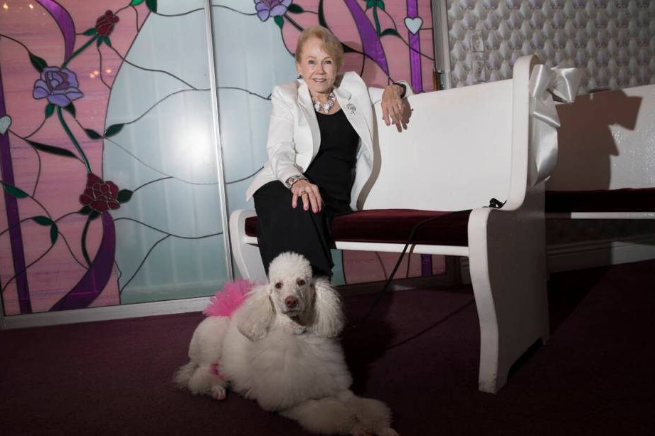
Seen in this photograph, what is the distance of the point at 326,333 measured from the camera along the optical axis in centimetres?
131

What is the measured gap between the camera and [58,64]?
2.59 metres

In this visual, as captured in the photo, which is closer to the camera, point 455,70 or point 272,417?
point 272,417

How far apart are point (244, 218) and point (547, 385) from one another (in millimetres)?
1351

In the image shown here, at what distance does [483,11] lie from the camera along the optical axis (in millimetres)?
2960

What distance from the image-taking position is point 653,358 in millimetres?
1581

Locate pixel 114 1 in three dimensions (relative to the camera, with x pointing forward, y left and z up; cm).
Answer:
(261, 116, 118)

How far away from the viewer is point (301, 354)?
1.29 m

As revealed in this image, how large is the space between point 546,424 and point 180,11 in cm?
261

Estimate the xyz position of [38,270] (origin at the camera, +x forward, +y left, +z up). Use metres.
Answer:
(2.65, 1.61, -0.29)

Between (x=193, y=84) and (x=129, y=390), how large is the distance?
173 cm

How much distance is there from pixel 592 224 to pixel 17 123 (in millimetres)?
3594

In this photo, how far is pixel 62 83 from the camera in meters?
2.60

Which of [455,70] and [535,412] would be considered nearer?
[535,412]

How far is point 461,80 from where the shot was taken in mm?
2950

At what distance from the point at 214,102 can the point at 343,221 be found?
1348 millimetres

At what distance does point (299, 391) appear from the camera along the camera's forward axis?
49.4 inches

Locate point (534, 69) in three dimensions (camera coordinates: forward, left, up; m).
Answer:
(1.52, -0.66, 0.47)

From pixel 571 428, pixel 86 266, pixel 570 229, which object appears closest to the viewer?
pixel 571 428

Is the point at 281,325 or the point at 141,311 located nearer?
the point at 281,325

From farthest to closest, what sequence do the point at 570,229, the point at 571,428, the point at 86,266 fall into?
the point at 570,229 → the point at 86,266 → the point at 571,428

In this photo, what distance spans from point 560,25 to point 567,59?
223 mm

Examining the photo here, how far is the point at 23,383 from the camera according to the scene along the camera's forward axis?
1.74 m
